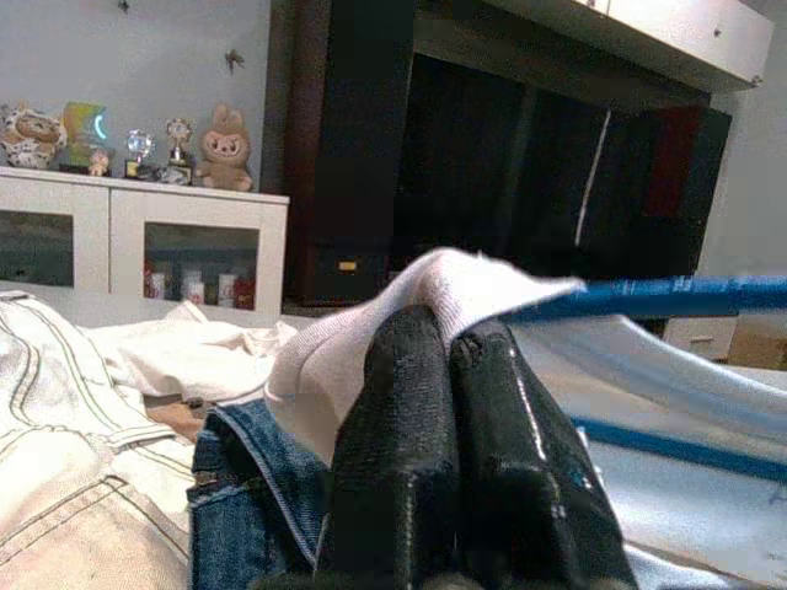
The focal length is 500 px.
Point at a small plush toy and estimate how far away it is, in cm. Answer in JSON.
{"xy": [225, 141], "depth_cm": 142.0}
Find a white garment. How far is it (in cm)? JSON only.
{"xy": [315, 384], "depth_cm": 12.5}
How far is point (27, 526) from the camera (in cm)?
16.6
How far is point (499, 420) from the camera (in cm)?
6.4
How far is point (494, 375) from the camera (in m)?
0.070
